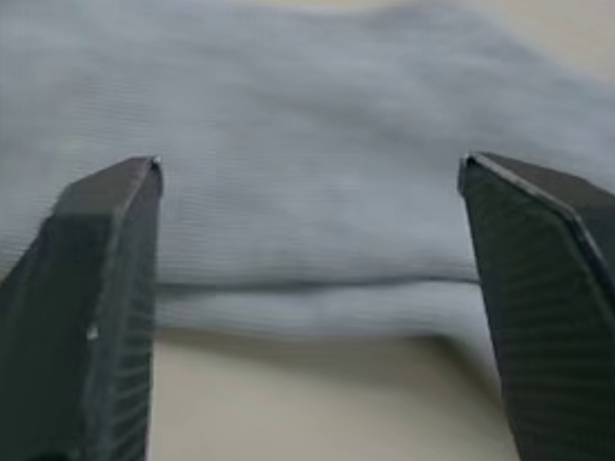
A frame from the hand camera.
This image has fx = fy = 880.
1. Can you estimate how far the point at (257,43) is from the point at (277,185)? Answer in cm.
4.2 cm
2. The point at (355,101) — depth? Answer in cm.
21.7 cm
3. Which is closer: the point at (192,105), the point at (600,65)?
the point at (192,105)
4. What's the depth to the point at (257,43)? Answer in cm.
21.8 cm
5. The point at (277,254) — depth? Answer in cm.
18.7 cm
